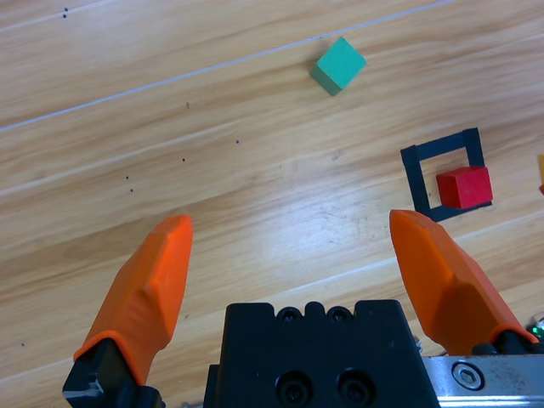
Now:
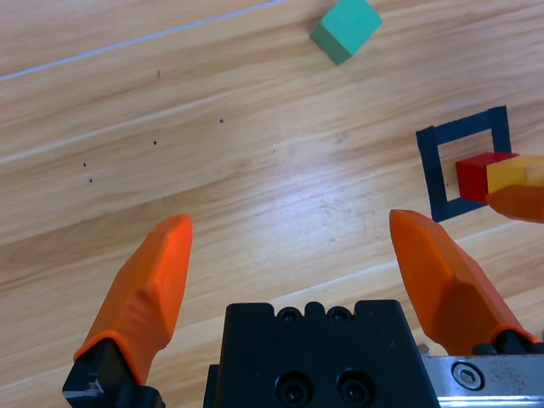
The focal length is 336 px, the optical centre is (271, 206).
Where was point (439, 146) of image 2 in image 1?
[420, 162]
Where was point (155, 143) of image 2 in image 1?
[183, 160]
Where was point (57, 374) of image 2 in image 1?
hidden
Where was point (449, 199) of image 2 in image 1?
[431, 207]
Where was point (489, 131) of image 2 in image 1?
[464, 149]
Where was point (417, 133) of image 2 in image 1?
[401, 150]
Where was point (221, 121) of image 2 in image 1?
[237, 142]
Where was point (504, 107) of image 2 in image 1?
[476, 129]
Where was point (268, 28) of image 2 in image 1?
[275, 68]
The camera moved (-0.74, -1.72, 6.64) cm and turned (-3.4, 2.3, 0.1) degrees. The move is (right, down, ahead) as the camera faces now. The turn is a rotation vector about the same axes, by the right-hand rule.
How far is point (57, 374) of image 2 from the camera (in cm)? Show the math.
Match in image 1: hidden, so can't triangulate
Depth by eye ~ 35.1 cm
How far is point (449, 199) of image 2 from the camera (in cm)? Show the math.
Match in image 1: (431, 207)
Lens distortion: small
Without the rotation = (431, 207) rotated by (3.4, -2.3, -0.1) degrees = (415, 187)
Parallax in x = 415 - 449 = -34 px
Pixels from centre = 415 - 271 = 144 px
Depth = (focal length * move right - pixels from centre * move ahead) / parallax = (336 * (-0.74) - 144 * 6.64) / (-34) = (-248.64 - 956.16) / (-34) = -1204.8 / (-34) = 35.4 cm
